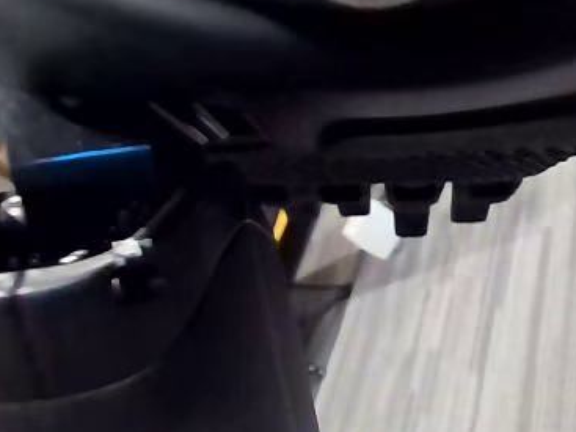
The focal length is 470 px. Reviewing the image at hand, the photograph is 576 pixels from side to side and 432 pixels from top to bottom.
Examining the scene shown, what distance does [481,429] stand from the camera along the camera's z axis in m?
0.788

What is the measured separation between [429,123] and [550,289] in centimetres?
87.2

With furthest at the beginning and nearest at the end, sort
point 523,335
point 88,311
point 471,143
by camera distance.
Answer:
point 523,335, point 471,143, point 88,311

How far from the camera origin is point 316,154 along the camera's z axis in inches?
2.95

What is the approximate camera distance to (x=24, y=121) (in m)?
0.069

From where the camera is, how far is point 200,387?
0.060m

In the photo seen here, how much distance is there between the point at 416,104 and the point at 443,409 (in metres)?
0.940

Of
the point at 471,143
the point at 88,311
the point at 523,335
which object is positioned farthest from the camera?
the point at 523,335

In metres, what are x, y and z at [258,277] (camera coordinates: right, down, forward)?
(-0.004, 0.009, 0.070)

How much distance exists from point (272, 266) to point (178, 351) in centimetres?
2.2

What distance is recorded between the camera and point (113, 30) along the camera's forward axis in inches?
2.47

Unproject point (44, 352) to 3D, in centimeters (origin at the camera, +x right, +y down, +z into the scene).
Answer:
(-2.5, 1.4, 5.1)

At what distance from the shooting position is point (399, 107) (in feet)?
0.222

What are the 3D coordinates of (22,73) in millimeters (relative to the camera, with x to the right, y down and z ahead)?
(-34, -18, 67)

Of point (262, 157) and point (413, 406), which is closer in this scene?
point (262, 157)

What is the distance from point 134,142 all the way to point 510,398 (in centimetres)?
86.7

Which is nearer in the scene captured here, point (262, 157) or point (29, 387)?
point (29, 387)

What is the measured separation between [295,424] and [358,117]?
5.0 centimetres

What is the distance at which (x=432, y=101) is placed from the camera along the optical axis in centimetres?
6.6

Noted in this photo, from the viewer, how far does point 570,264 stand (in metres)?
0.796

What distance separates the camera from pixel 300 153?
0.075 meters

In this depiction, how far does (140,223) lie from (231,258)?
0.040ft

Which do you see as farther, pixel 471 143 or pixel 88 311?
pixel 471 143
